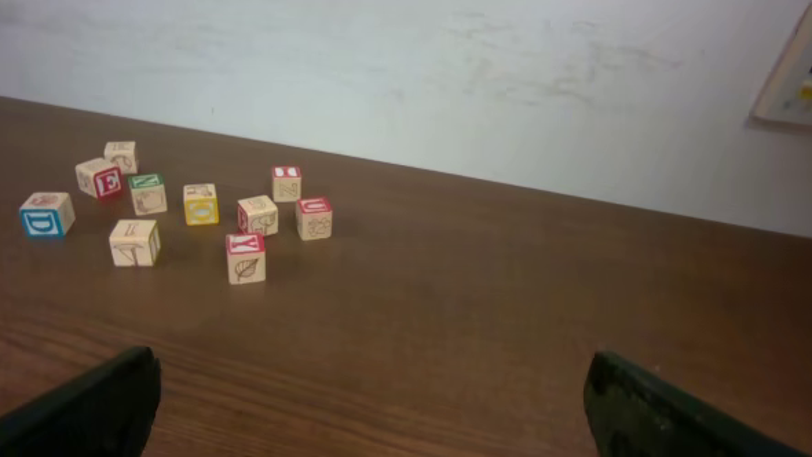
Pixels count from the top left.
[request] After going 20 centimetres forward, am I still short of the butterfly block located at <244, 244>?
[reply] Yes
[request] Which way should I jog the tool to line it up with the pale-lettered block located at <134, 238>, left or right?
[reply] left
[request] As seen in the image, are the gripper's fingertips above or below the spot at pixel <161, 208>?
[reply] Below
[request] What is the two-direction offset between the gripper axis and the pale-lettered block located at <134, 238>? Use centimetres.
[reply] 19.7 to the left, 10.5 down
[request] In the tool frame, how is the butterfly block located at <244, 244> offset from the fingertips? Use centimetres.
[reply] 10.7 to the left, 11.2 down, 25.5 forward
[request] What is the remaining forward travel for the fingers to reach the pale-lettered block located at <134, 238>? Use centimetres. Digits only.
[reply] 25.0
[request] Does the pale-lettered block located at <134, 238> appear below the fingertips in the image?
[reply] No
